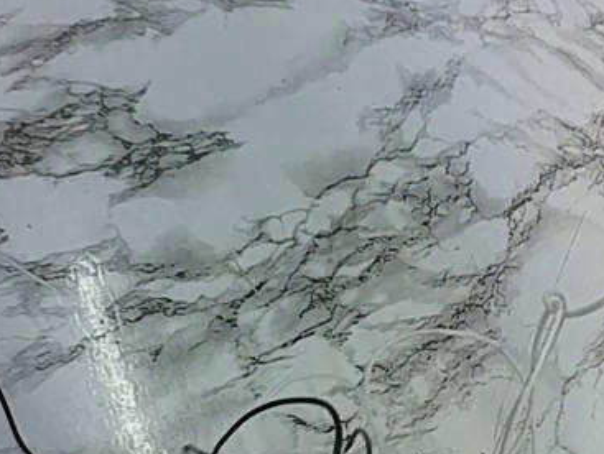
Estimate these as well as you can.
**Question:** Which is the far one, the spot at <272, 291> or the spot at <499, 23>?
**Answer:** the spot at <499, 23>

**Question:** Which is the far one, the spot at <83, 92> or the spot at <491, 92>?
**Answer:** the spot at <491, 92>

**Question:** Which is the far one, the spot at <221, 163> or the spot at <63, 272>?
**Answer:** the spot at <221, 163>

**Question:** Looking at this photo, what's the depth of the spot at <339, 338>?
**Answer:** 24.4 cm

